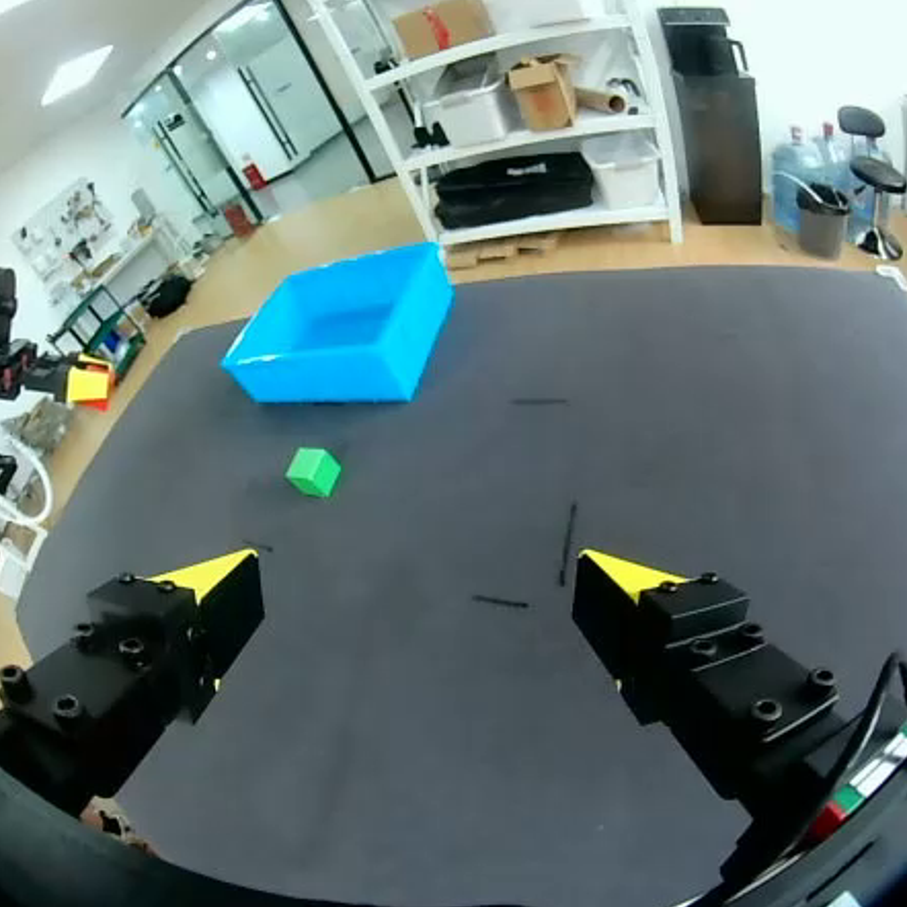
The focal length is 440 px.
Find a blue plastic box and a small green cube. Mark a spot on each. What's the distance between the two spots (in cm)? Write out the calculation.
Blue plastic box: at (343, 331), depth: about 52.8 cm
Small green cube: at (317, 468), depth: about 35.2 cm
Offset across the image: about 14.7 cm
Depth offset = 52.8 - 35.2 = 17.6 cm
Straight-line distance = sqrt(offset across the image^2 + depth offset^2) = sqrt(14.7^2 + 17.6^2) = 22.9 cm
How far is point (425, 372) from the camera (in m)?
0.421
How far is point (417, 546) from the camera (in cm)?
30.1
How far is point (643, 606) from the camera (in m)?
0.081
